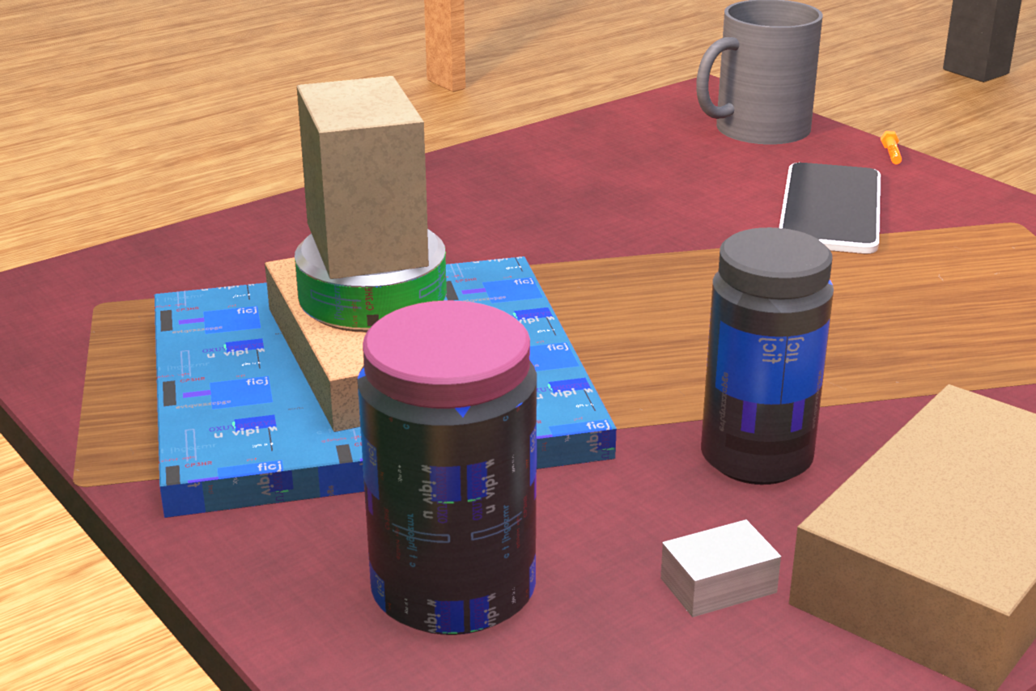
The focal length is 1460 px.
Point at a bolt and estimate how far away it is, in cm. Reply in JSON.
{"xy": [892, 146], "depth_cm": 117.0}
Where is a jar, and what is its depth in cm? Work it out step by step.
Position in the image: (449, 465)
Edges: (447, 301), (447, 634)
Apparent size = 634 - 301 = 333 px
Real size ≈ 15.1 cm
Distance = focal length × real size / apparent size = 1460 × 15.1 / 333 = 66.2 cm
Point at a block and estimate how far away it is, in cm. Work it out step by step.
Position in the image: (719, 568)
Edges: (665, 583), (775, 551)
Apparent size = √((775 - 665)² + (583 - 551)²) = 115 px
Real size ≈ 5.4 cm
Distance = focal length × real size / apparent size = 1460 × 5.4 / 115 = 68.6 cm
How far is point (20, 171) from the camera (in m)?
2.816
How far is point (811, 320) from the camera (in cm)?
72.5
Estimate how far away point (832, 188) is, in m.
1.098
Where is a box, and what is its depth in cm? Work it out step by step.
Position in the image: (364, 175)
Edges: (358, 79), (373, 273)
Apparent size = √((373 - 358)² + (273 - 79)²) = 195 px
Real size ≈ 10.9 cm
Distance = focal length × real size / apparent size = 1460 × 10.9 / 195 = 81.6 cm
